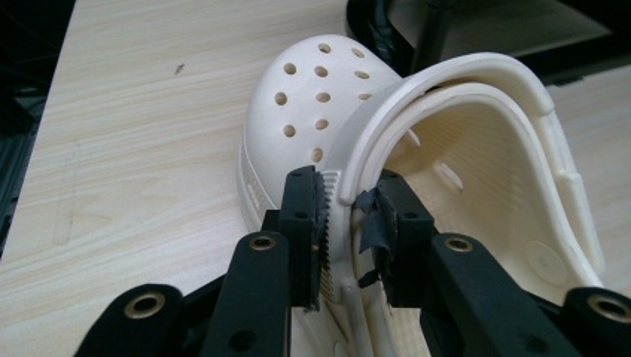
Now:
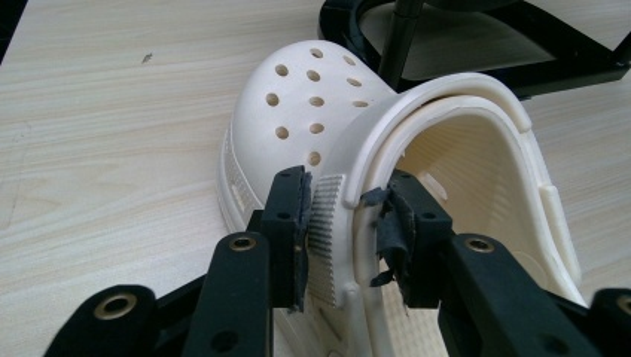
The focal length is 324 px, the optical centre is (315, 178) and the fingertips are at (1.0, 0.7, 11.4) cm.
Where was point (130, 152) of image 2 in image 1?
[170, 164]
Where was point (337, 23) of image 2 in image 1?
[363, 15]
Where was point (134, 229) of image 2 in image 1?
[179, 241]
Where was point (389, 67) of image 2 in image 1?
[423, 59]
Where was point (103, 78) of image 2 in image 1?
[140, 92]
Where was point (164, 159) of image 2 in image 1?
[201, 170]
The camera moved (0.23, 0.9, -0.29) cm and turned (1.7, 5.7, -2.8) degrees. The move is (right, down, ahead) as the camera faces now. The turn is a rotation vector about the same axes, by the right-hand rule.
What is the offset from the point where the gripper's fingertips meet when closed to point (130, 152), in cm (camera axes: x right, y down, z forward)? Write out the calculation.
In image 1: (170, 164)
Lens distortion: small
Without the rotation = (170, 164) rotated by (-1.7, -5.7, 2.8) degrees = (130, 165)
Disparity in y = 165 - 152 = 13 px
Pixels from centre = 165 - 178 = -13 px
Depth = (focal length · move down - pixels from centre · move ahead) / disparity = (324 · 0.9 - (-13) · (-0.29)) / 13 = (291.6 - 3.77) / 13 = 287.83 / 13 = 22.1 cm
Right of the camera = (x - centre x) · depth / focal length = (130 - 315) · 22.1 / 324 = -12.6 cm
Down from the camera = (y - centre y) · depth / focal length = (152 - 178) · 22.1 / 324 = -1.8 cm
From the fingertips = (right, down, depth) - fingertips = (-12.6, -1.8, 22.1) - (1.0, 0.7, 11.4) = (-13.6, -2.5, 10.7) cm
Between the fingers? no
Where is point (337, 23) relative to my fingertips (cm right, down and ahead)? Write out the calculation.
In image 1: (363, 15)
Lens distortion: small
Without the rotation = (363, 15) rotated by (-1.7, -5.7, 2.8) degrees = (337, 30)
Disparity in y = 30 - 23 = 7 px, too small to triangulate
Depth by eye ≈ 31.5 cm
Right of the camera ≈ 2.1 cm
Down from the camera ≈ -15.3 cm
From the fingertips = (right, down, depth) - fingertips = (2.1, -15.3, 31.5) - (1.0, 0.7, 11.4) = (1.1, -16.0, 20.1) cm
Between the fingers? no
